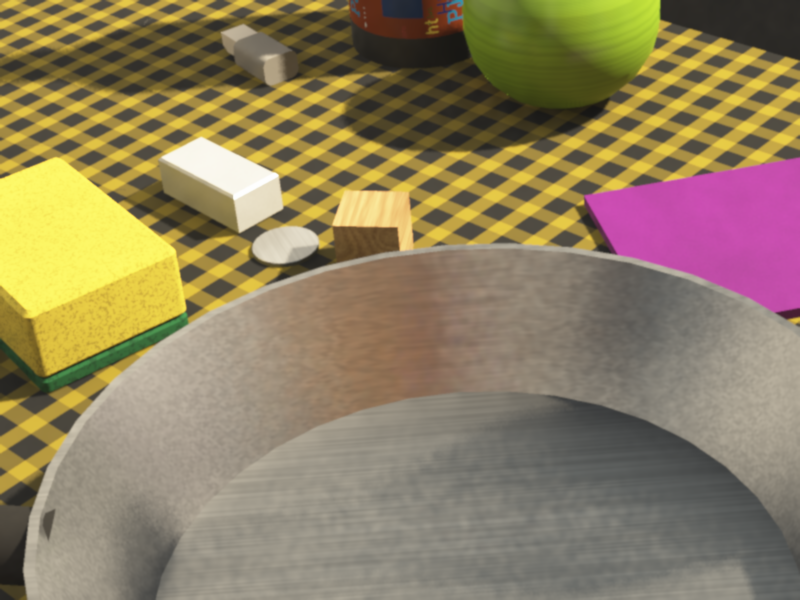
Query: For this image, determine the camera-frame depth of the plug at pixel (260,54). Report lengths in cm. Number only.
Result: 74.9
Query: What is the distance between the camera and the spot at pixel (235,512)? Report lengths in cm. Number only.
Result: 51.2
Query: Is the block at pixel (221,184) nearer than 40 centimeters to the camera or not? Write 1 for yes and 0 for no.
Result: 0
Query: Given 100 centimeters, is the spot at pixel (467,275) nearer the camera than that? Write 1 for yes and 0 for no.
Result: 1
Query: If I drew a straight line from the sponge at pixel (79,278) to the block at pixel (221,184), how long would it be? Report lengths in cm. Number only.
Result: 9.6
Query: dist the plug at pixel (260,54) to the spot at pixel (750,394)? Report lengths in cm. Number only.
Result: 32.7
